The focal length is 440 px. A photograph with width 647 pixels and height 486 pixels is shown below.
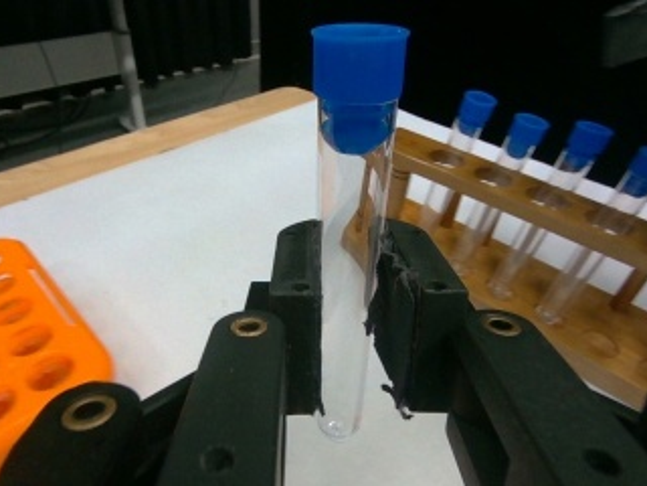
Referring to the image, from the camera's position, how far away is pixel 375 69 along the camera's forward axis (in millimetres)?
61

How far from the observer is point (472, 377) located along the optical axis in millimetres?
67

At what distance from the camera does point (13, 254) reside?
22.3 centimetres

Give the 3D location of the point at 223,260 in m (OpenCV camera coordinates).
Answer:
(-0.070, 0.012, 0.306)

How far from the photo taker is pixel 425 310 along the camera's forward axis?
0.074 metres

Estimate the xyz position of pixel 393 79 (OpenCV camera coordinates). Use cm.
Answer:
(1.0, -2.3, 6.3)

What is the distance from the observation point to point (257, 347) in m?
0.065

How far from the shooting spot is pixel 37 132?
66.33 inches

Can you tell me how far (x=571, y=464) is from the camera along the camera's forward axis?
4.7cm

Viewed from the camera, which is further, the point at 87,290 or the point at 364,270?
the point at 87,290

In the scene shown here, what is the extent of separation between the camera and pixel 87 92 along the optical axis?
195.6 centimetres

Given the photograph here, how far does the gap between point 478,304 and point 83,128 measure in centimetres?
189.7

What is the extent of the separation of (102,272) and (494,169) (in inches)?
10.04

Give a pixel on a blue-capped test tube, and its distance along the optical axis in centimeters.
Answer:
(354, 203), 7.4 centimeters

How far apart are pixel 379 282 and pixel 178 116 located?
202.9 centimetres

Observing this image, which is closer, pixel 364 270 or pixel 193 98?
pixel 364 270

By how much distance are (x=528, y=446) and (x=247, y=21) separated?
271.6cm

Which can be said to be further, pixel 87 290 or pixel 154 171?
pixel 154 171
